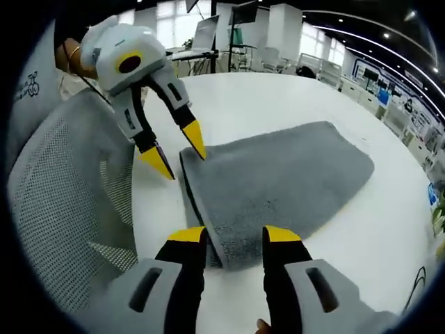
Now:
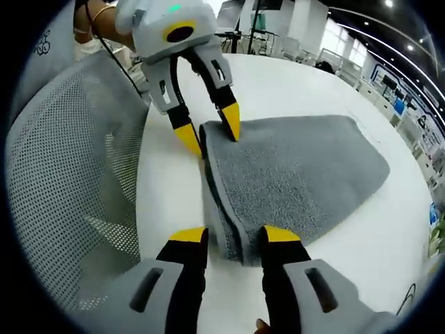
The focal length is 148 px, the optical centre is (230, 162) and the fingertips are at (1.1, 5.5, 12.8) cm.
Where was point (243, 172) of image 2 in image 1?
[218, 193]
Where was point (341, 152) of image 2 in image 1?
[317, 160]
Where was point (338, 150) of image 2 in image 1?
[315, 159]
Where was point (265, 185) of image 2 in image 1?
[241, 200]
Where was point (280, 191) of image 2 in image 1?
[256, 204]
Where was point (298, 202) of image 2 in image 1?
[273, 213]
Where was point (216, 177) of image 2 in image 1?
[196, 198]
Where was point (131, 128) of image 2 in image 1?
[121, 156]
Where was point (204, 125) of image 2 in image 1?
[181, 152]
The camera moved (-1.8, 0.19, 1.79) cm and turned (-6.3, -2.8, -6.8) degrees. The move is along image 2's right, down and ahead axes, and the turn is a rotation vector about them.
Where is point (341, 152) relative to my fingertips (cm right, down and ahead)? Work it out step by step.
Match in image 1: (317, 160)
Lens distortion: too large to triangulate
Depth ≈ 18.5 cm
Right of the camera ≈ 17.5 cm
Down from the camera ≈ -1.6 cm
Offset = (right, down, depth) - fingertips = (17.5, -1.6, 18.5) - (1.1, 5.5, 12.8) = (16.4, -7.1, 5.7) cm
Between the fingers? no
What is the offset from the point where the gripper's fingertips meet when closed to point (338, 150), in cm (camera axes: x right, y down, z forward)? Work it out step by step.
Match in image 1: (315, 159)
Lens distortion: too large to triangulate
Depth ≈ 18.7 cm
Right of the camera ≈ 17.2 cm
Down from the camera ≈ -1.9 cm
Offset = (right, down, depth) - fingertips = (17.2, -1.9, 18.7) - (1.1, 5.5, 12.8) = (16.1, -7.4, 5.9) cm
Between the fingers? no
